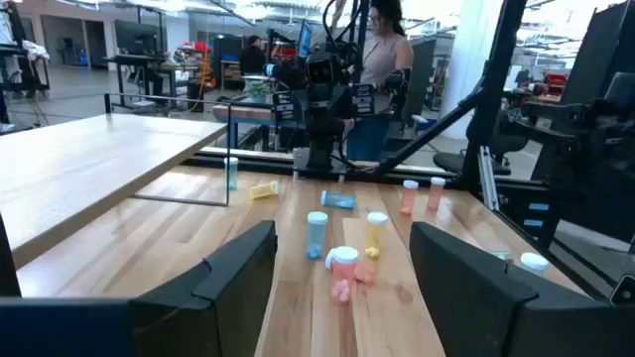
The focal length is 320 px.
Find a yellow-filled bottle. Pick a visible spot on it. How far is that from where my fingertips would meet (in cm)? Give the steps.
Where the fingertips would meet: pixel (349, 237), depth ≈ 11.0 cm
Yellow-filled bottle: pixel (265, 189), depth ≈ 62.4 cm
Forward = object depth − fingertip depth = 62.4 − 11.0 = 51.4 cm
Right of the fingertips ≈ -11.5 cm
Down from the fingertips ≈ -0.3 cm
Distance = √(forward² + right² + down²) = √(51.4² + (-11.5)² + (-0.3)²) = 52.7 cm
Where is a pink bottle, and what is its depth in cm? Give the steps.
Position in the image: (438, 182)
Edges: (433, 209), (438, 177)
Size in the image = √((438 − 433)² + (209 − 177)²) = 32 px
Physical size ≈ 6.3 cm
Depth = focal length × physical size ÷ size in the image = 320 × 6.3 ÷ 32 = 63.0 cm
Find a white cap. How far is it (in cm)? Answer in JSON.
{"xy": [411, 183], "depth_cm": 60.3}
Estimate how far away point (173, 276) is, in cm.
37.5
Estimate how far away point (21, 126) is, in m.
3.40
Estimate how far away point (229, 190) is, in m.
0.64
